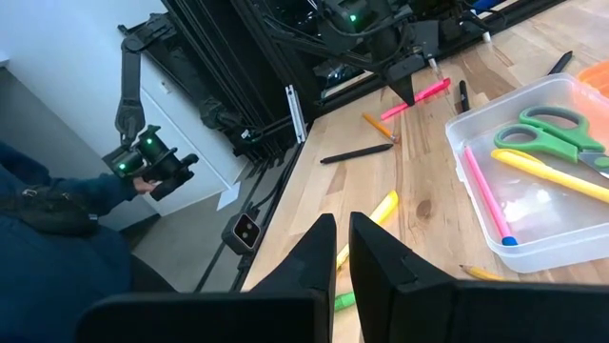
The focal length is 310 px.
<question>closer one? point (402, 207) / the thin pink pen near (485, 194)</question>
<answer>the thin pink pen near (485, 194)</answer>
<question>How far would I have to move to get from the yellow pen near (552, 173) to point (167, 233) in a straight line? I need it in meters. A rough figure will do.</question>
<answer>approx. 3.76 meters</answer>
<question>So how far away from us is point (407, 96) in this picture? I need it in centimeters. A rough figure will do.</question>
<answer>approx. 54 centimeters</answer>
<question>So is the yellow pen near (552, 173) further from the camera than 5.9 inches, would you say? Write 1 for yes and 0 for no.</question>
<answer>1</answer>
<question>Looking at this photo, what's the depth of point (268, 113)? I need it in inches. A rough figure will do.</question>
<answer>approx. 125 inches</answer>
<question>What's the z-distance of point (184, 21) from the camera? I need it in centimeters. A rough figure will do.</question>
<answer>approx. 272 centimeters</answer>
